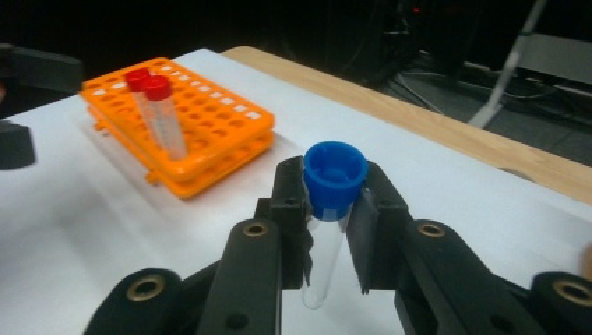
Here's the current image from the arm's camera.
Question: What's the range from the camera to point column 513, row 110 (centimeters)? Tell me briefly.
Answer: 152.8 centimeters or so.

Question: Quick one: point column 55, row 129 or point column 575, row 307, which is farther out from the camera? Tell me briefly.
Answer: Looks like point column 55, row 129.

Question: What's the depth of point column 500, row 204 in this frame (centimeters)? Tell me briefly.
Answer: Point column 500, row 204 sits about 28.4 centimeters away.

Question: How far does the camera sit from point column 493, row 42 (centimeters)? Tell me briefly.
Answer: The camera is 172.5 centimeters from point column 493, row 42.

